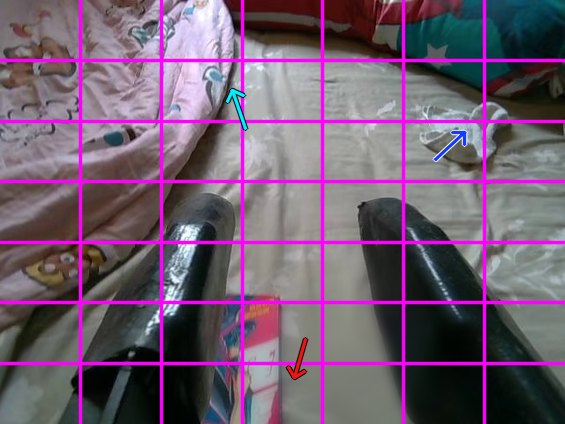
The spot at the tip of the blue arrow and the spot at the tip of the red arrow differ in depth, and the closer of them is the spot at the tip of the red arrow.
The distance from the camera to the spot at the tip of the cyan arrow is 74.7 cm.
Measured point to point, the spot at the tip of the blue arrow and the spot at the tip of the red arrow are 53.9 cm apart.
